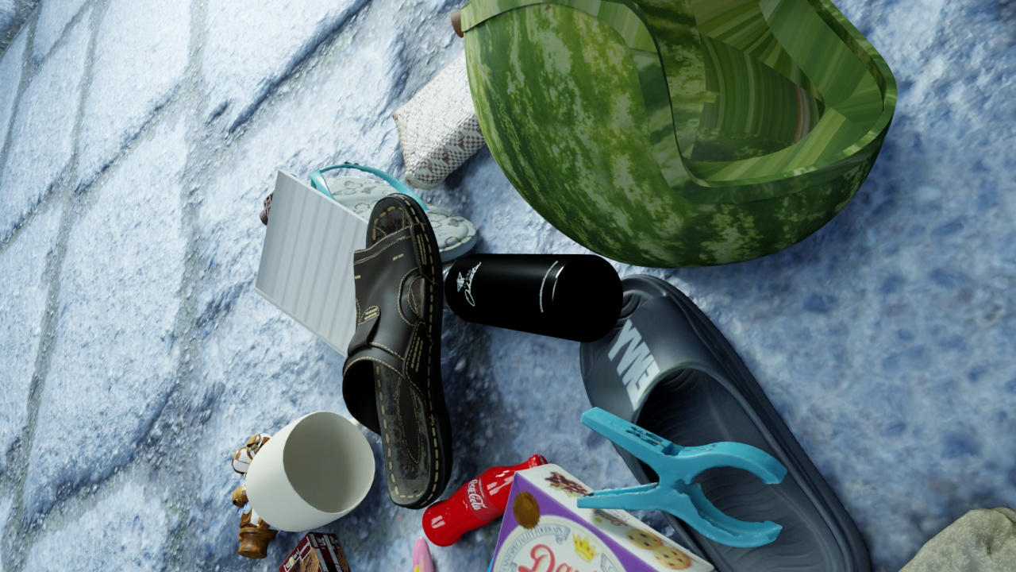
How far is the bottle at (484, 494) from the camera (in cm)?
58.0
